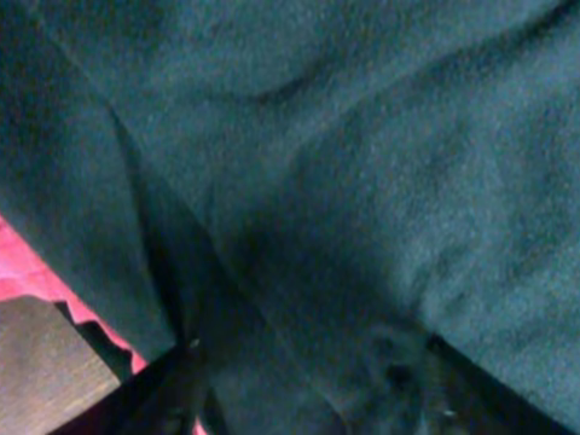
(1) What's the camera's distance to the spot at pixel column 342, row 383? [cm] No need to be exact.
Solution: Approximately 10 cm
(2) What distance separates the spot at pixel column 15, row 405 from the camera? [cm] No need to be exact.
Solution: Approximately 14 cm
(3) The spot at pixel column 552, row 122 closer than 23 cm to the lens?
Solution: Yes
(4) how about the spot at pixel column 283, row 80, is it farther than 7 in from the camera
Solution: No
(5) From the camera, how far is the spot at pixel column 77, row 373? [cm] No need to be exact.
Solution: Approximately 14 cm
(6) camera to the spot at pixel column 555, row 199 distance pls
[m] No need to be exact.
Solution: Approximately 0.10 m
